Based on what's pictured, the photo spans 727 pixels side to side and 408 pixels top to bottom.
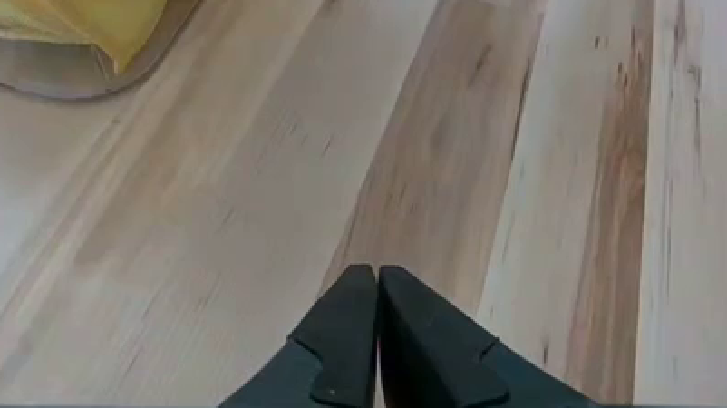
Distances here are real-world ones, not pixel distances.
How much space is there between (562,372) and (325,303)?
99 millimetres

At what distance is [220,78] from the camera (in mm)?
208

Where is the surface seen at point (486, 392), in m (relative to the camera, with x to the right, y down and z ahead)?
(0.013, 0.020, 0.063)

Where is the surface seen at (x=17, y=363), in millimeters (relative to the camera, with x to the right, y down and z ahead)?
(-89, 41, 145)

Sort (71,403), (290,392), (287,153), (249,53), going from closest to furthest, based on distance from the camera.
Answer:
(290,392)
(71,403)
(287,153)
(249,53)

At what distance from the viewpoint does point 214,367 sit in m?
0.15

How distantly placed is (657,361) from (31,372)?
6.52 inches

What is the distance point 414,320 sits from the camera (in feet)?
0.27

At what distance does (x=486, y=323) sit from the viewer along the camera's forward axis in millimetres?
166

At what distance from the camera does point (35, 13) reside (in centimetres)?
17.0

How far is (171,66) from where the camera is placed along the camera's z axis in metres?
0.21

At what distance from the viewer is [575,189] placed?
0.20 m

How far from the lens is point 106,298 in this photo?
0.16 meters

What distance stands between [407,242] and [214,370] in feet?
0.22

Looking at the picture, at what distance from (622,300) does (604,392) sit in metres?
0.03

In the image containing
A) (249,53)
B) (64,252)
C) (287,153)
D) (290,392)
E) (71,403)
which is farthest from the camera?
(249,53)

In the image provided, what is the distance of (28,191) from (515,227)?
150 mm

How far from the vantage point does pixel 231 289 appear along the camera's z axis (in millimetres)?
163

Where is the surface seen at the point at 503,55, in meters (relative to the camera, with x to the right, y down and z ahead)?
(0.053, -0.057, 0.229)

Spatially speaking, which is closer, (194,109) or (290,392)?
(290,392)

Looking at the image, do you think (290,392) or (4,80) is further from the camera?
(4,80)

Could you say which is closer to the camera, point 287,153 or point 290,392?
point 290,392

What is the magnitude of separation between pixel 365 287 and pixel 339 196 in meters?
0.09
